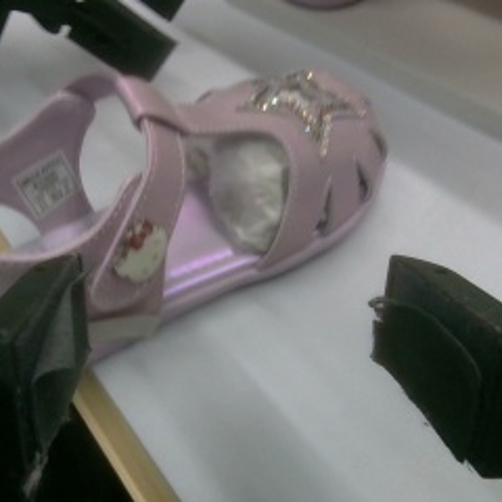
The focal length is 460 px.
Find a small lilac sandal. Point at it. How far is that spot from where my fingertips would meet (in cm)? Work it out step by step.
Where the fingertips would meet: pixel (227, 286), depth ≈ 11.2 cm
Small lilac sandal: pixel (203, 229), depth ≈ 16.4 cm
Ahead = object depth − fingertip depth = 16.4 − 11.2 = 5.2 cm
Right of the fingertips ≈ -0.4 cm
Down from the fingertips ≈ -1.7 cm
Total distance = √(ahead² + right² + down²) = √(5.2² + (-0.4)² + (-1.7)²) = 5.5 cm
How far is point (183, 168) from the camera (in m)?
0.123
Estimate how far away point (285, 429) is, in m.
0.137
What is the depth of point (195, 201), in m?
0.170
